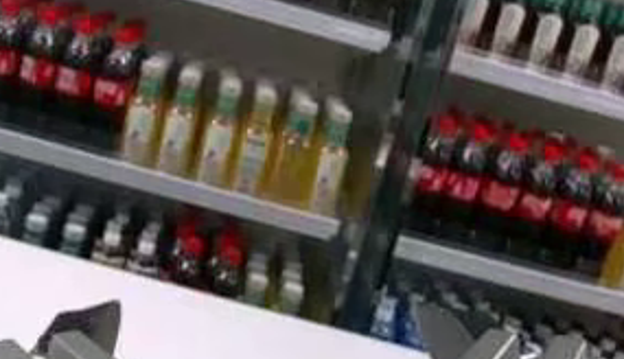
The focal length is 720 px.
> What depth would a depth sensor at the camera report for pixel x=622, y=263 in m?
Its depth is about 1.46 m.
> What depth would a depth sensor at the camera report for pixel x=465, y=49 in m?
Its depth is about 1.39 m.
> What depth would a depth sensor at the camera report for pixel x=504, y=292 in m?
Its depth is about 1.66 m.
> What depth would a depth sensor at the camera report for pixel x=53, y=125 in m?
Its depth is about 1.30 m.
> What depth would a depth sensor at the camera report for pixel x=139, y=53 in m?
Its depth is about 1.35 m.
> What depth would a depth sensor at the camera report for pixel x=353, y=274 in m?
Its depth is about 1.29 m.
